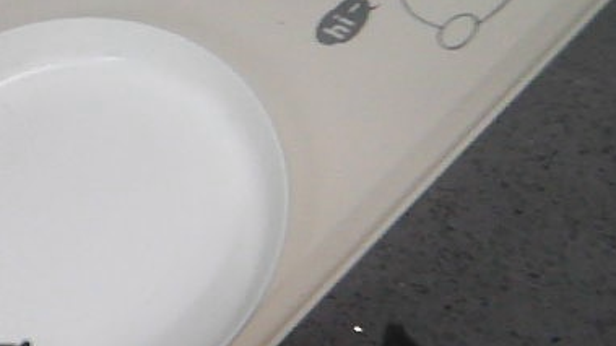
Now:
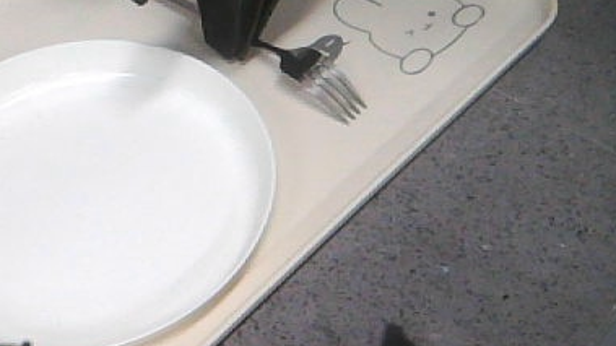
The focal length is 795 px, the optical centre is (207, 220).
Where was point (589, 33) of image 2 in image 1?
out of view
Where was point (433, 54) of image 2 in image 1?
[478, 21]
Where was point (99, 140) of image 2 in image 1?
[81, 142]
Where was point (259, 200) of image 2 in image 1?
[268, 224]
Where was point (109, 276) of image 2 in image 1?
[97, 319]
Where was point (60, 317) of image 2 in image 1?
out of view
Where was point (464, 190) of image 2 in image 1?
[509, 202]
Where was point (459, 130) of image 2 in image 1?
[504, 123]
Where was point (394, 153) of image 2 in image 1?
[427, 155]
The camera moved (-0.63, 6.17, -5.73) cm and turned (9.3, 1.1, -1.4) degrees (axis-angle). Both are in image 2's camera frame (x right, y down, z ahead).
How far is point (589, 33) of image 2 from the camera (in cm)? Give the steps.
In image 1: out of view, so can't triangulate
Depth ≈ 42.9 cm
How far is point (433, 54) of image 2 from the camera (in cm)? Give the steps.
In image 1: (478, 21)
Lens distortion: small
Corrected for the turn = (478, 21) rotated by (-9.3, -1.1, 1.4) degrees = (457, 161)
Parallax in y = 161 − 54 = 107 px
Pixels from centre = 161 − 220 = -59 px
Depth = (focal length × move down − pixels from centre × move ahead) / parallax = (795 × 6.17 − (-59) × (-5.73)) / 107 = (4905.15 − 338.07) / 107 = 4567.08 / 107 = 42.7 cm
